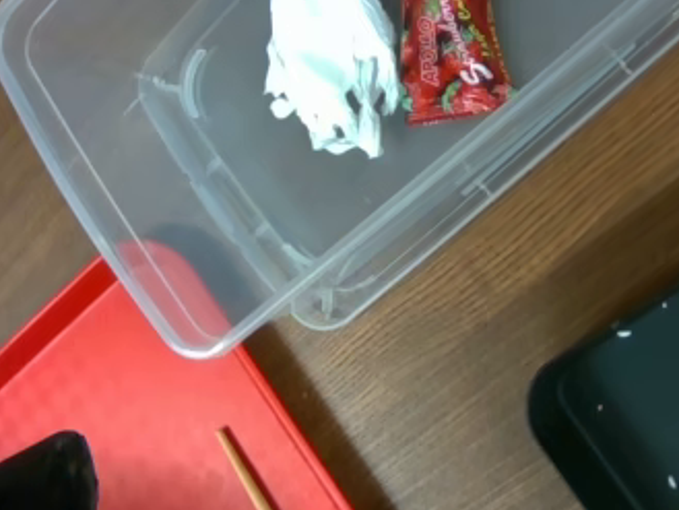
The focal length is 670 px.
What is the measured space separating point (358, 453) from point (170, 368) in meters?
0.119

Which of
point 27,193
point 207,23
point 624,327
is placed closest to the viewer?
point 624,327

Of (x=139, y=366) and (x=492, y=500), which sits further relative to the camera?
(x=139, y=366)

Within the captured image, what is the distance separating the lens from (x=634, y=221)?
29.3cm

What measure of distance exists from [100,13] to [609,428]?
0.306 meters

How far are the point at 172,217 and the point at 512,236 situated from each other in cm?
18.3

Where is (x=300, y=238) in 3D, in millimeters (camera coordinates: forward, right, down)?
(359, -19, -9)

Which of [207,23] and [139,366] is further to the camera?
[139,366]

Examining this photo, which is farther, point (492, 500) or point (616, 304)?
point (492, 500)

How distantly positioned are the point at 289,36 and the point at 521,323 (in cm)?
17.7

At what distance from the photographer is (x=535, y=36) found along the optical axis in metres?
0.305

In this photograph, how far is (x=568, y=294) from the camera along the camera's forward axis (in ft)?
1.005

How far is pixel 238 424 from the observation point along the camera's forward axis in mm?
377

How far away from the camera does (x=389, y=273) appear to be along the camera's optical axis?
340 mm

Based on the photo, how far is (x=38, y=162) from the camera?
43.4cm

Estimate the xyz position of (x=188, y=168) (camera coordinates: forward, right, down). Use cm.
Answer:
(37.9, -8.2, -4.8)

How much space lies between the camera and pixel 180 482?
39.5 centimetres

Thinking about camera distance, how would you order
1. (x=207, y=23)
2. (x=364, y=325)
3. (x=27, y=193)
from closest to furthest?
(x=364, y=325) < (x=207, y=23) < (x=27, y=193)

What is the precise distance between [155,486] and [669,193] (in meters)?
0.320

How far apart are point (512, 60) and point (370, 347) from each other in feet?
0.525

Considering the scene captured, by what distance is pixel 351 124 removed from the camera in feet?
1.065

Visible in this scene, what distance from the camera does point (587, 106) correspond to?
0.297 metres

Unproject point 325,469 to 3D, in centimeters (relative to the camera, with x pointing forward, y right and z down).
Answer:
(35.7, -0.6, 11.1)
